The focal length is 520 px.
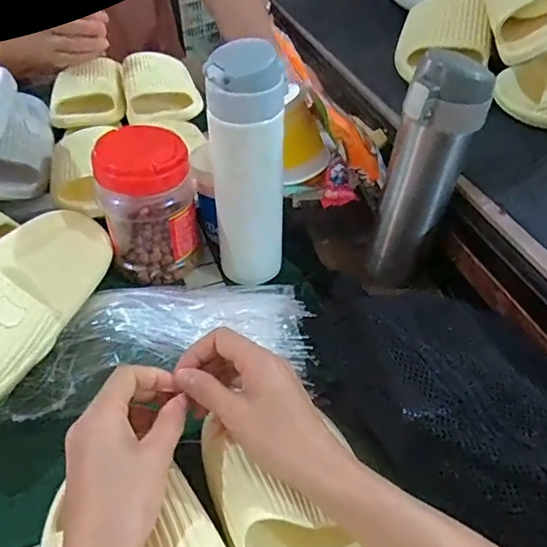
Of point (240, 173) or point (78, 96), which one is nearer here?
point (240, 173)

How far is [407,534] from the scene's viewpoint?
297mm

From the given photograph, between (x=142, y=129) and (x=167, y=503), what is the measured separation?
0.32m

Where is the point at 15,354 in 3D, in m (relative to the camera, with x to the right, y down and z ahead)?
(-0.196, 0.062, 0.396)

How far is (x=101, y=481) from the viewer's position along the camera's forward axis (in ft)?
0.97

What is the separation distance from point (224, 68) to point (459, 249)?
0.931ft

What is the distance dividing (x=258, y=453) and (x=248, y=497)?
0.090 feet

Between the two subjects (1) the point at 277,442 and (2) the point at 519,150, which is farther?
(2) the point at 519,150

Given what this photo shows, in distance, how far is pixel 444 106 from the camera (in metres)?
0.41

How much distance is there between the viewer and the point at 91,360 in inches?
18.01

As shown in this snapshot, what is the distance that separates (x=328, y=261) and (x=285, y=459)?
28.0cm

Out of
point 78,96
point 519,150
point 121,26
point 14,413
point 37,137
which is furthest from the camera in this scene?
point 121,26

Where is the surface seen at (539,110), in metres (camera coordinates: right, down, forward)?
(0.280, -0.171, 0.549)

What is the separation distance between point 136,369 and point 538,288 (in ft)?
1.05

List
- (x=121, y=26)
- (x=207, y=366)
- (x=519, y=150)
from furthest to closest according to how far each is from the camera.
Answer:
(x=121, y=26) > (x=519, y=150) > (x=207, y=366)

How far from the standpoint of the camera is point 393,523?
300 mm

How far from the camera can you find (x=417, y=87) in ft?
1.34

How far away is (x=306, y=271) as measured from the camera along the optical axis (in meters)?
0.55

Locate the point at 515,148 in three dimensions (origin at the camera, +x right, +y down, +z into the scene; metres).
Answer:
(0.255, -0.132, 0.550)

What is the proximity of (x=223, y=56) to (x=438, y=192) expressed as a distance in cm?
22.7

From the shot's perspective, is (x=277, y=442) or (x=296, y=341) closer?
(x=277, y=442)

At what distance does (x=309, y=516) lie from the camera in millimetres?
332

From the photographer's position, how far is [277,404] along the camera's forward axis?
0.33m
